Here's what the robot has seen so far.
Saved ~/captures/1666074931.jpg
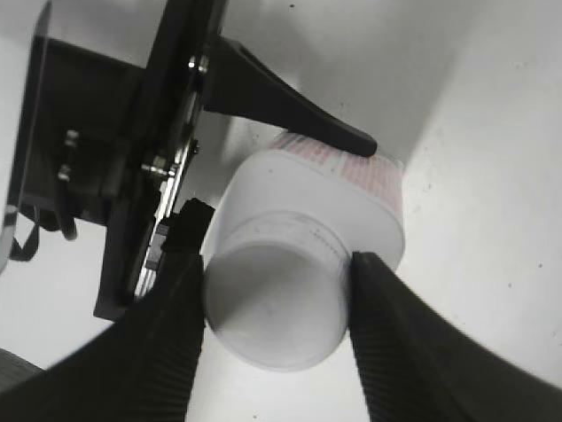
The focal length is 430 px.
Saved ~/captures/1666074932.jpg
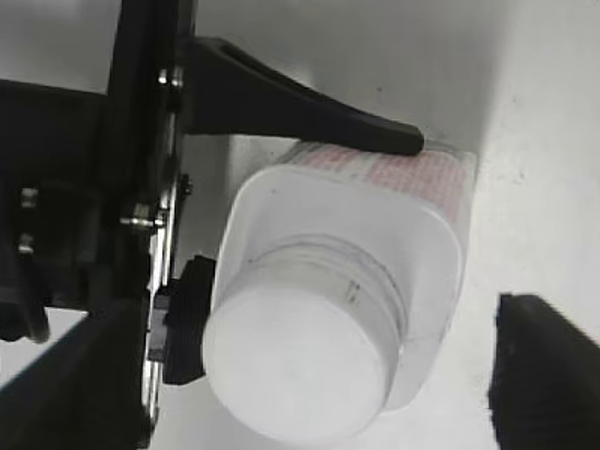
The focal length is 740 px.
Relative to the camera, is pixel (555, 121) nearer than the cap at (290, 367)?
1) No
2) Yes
1) No
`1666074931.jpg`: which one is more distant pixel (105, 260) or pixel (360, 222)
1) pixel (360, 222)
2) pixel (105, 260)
2) pixel (105, 260)
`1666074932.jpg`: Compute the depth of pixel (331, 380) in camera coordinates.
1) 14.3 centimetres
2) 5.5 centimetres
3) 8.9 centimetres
1) 14.3 centimetres
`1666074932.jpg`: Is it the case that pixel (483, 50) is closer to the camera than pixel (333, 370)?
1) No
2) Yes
1) No
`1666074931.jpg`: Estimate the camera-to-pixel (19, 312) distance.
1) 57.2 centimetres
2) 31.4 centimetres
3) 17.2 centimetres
2) 31.4 centimetres
